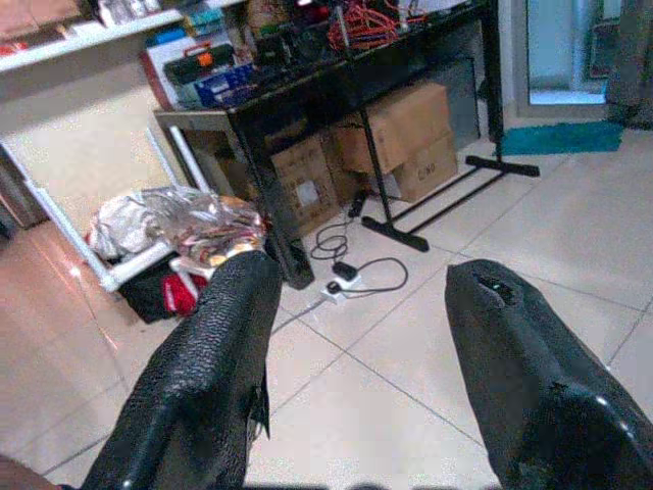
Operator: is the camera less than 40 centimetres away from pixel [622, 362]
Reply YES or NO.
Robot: NO.
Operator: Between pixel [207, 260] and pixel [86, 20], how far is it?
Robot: Roughly 104 centimetres in a straight line.
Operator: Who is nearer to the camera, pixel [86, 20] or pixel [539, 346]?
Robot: Pixel [539, 346] is nearer.
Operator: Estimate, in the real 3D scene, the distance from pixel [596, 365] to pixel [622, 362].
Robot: 114 centimetres or so.
